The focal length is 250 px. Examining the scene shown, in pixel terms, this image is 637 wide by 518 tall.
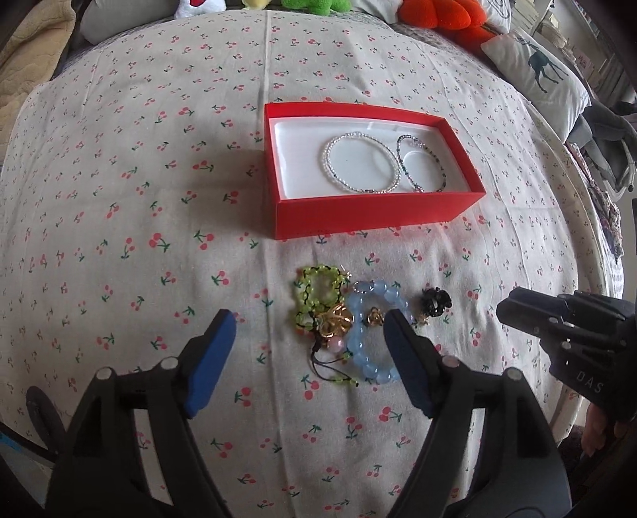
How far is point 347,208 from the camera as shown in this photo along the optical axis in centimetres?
15.7

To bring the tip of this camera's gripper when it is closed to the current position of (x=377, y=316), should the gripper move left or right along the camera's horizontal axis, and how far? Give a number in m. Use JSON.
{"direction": "right", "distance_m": 0.052}

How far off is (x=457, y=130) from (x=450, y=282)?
242 mm

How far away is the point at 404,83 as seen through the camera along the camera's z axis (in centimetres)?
28.9

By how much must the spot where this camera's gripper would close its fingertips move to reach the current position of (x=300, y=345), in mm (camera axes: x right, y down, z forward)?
(-5, 30, 28)

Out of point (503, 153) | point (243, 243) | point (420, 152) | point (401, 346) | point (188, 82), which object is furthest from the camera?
point (503, 153)

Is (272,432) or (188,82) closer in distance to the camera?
(272,432)

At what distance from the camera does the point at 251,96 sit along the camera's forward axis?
22.7 centimetres

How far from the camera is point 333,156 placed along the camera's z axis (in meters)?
0.179

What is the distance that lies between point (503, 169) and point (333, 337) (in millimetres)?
347

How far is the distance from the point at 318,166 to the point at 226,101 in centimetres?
14.6

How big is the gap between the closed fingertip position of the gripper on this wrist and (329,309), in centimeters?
4.3

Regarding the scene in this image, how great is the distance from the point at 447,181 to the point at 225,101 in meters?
0.240

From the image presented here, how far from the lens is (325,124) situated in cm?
18.4

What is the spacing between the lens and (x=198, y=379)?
6.9 cm

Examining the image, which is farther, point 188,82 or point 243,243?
point 188,82

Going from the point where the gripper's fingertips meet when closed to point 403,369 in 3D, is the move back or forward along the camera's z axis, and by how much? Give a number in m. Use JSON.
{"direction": "back", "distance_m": 0.045}

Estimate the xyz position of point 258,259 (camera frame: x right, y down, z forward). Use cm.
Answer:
(-3.6, 0.6, 17.4)

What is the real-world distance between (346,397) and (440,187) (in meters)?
0.188

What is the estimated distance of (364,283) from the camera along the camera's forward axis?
0.182 metres

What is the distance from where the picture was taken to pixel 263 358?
0.151 meters

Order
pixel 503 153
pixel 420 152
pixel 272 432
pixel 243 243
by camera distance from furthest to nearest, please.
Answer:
pixel 503 153 → pixel 420 152 → pixel 243 243 → pixel 272 432

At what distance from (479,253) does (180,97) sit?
36.7 cm

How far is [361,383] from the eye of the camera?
154 millimetres

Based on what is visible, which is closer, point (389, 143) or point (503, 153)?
point (389, 143)

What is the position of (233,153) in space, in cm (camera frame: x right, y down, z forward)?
(-6.7, -8.7, 20.0)

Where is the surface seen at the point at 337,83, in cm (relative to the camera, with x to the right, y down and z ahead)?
(3.7, -21.3, 25.7)
